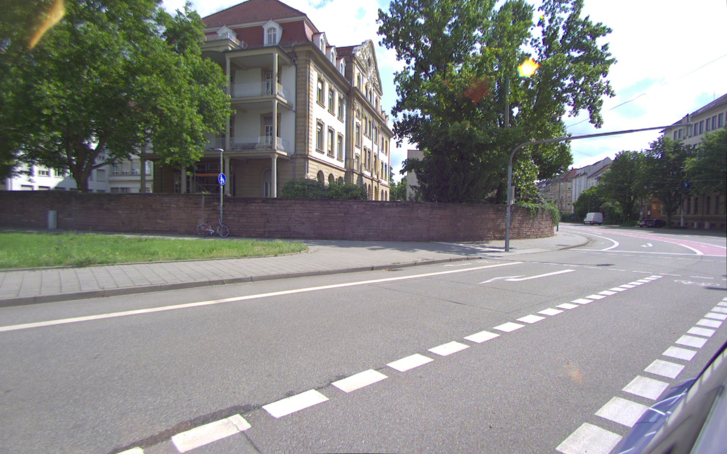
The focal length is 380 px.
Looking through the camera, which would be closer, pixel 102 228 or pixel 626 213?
pixel 102 228

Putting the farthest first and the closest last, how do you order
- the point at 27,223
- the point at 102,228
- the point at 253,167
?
the point at 253,167, the point at 27,223, the point at 102,228

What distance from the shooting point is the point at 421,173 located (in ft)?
79.2

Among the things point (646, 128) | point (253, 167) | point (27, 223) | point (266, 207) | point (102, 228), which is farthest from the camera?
point (253, 167)

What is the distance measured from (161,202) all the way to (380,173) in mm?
43534

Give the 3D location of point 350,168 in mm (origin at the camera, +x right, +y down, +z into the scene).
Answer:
(-944, -6112, 43648)

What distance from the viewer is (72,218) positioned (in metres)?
23.4

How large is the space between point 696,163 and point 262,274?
63436 millimetres

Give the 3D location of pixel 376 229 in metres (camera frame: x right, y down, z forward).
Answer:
(1.05, 0.38, 21.62)

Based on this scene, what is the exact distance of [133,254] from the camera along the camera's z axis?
11316mm

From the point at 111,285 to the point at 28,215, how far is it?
2386cm

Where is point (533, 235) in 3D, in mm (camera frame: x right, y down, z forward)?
(13134, 904, 28199)

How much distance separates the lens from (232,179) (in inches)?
1391

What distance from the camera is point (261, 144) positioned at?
32.4 metres

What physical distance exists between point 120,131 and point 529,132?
24.9 meters

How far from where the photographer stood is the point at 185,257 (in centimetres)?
1106

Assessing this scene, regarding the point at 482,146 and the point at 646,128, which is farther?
the point at 482,146

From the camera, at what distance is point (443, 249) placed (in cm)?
1782

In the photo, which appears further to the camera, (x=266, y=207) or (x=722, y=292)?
(x=266, y=207)

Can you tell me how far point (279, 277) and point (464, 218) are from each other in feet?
54.2

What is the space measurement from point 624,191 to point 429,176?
73614 mm

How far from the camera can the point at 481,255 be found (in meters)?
15.6

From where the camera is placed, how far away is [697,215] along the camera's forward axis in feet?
219
